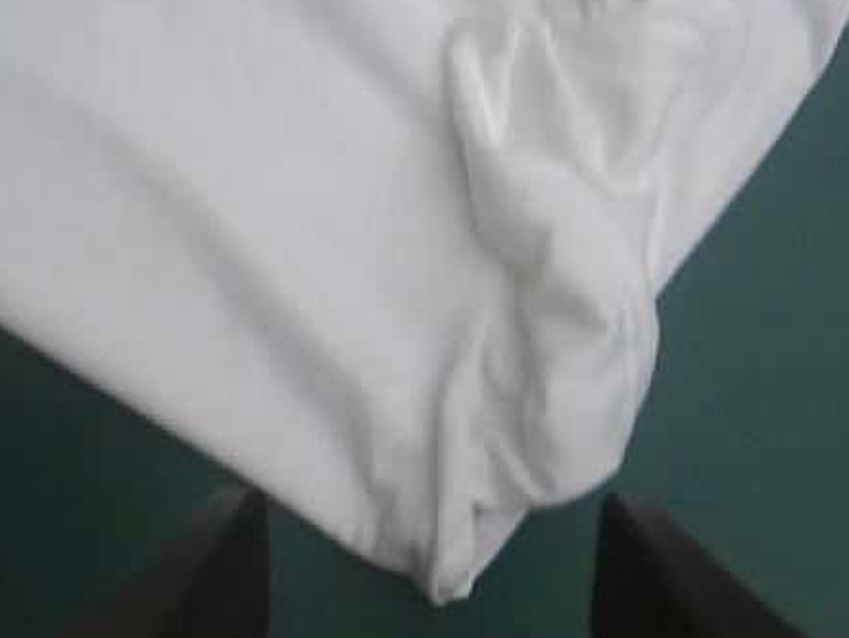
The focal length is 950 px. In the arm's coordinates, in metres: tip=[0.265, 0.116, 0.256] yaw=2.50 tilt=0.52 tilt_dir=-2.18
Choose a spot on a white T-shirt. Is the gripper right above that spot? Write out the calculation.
White T-shirt: pixel (348, 177)
Going straight down, the gripper lands at: (430, 508)
Gap right in the picture ≈ -0.028 m
Gap up in the picture ≈ 0.103 m
Picture right, in the arm's axes = (cos(yaw), sin(yaw)) = (cos(2.50), sin(2.50)) = (-0.801, 0.598)
Picture up, in the arm's axes = (-sin(yaw), cos(yaw)) = (-0.598, -0.801)
Move = gap right * picture right + gap up * picture up = -0.028 * (-0.801, 0.598) + 0.103 * (-0.598, -0.801) = (-0.039, -0.099) m
Target = tip + move = (0.265, 0.116) + (-0.039, -0.099) = (0.226, 0.017) m
Length of the move = sqrt((-0.039)^2 + (-0.099)^2) = 0.106 m
Lined up (within 0.02 m)? 0.106 >= 0.02, so no
